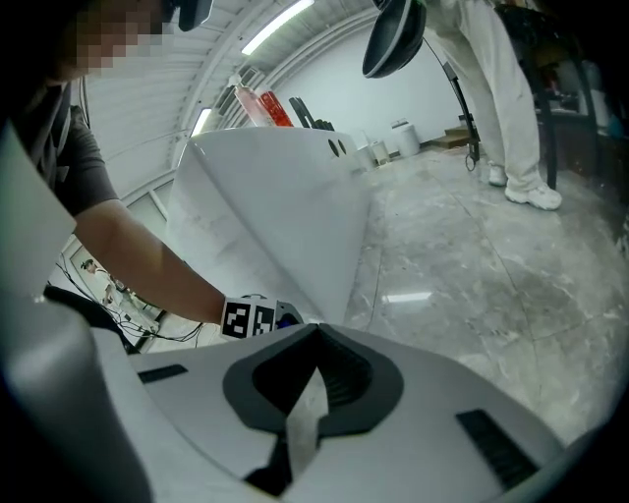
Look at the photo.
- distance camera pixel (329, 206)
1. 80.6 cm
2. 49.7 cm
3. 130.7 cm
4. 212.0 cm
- 2
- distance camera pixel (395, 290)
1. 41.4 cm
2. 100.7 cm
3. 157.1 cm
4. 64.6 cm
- 1
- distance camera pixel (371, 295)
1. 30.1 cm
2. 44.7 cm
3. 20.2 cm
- 2
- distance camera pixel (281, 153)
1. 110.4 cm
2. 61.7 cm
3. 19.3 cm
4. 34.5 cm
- 4
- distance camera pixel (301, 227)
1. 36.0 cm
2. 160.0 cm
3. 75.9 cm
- 1
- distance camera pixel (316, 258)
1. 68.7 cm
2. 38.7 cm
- 2
